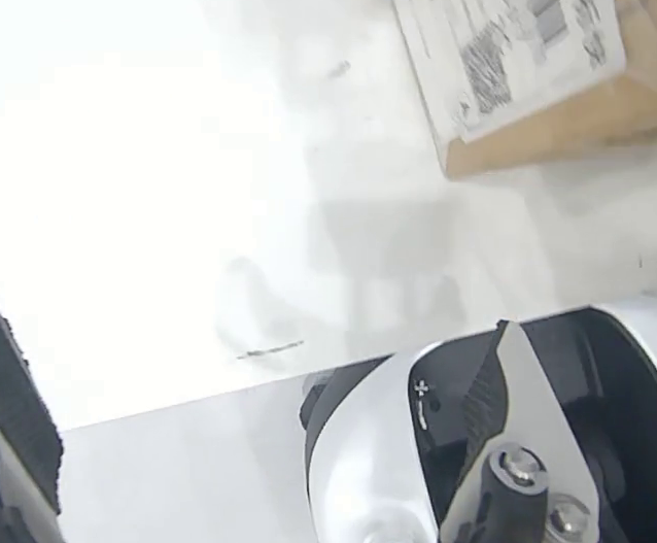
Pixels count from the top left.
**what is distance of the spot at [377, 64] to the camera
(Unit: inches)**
About 10.2 in.

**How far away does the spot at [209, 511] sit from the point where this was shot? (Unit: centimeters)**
About 92.6 cm.

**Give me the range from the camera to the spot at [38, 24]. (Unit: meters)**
Roughly 0.239 m from the viewpoint.

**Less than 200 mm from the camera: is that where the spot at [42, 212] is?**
No

